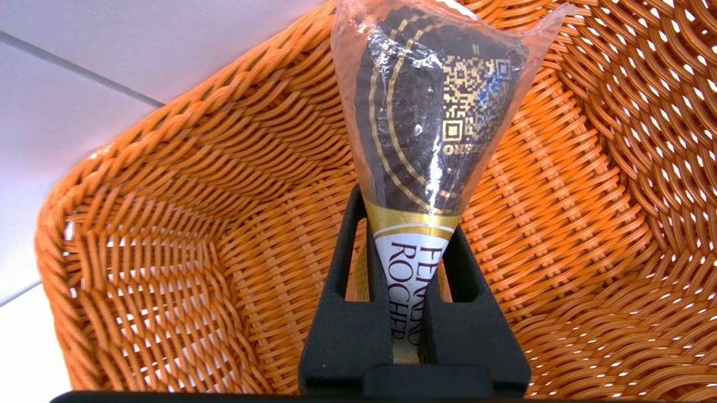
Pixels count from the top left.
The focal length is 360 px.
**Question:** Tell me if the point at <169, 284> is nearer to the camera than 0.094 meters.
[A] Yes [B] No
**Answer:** B

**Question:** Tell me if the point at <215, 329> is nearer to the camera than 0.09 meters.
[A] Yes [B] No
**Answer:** B

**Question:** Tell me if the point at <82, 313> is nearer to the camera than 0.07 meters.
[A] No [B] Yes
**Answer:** A

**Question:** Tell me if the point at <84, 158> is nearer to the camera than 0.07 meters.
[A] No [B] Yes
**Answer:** A

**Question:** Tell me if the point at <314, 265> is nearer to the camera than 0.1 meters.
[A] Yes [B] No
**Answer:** B

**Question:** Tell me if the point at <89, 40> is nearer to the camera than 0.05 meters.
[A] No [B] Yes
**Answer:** A

